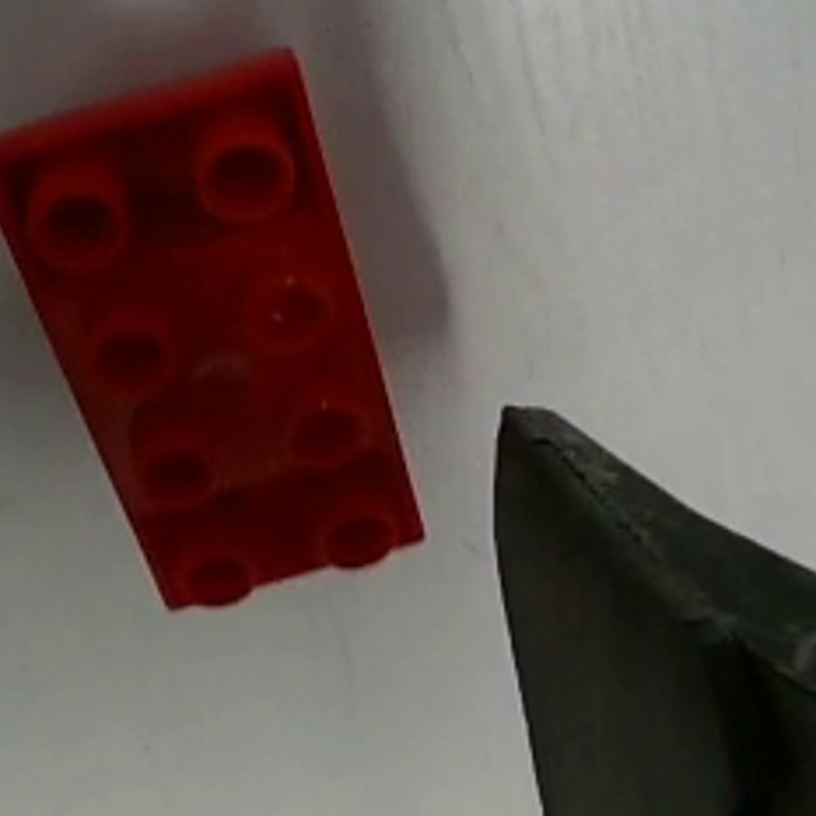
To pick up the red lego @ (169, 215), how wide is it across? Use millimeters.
30 mm
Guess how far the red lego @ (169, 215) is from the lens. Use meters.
0.132 m
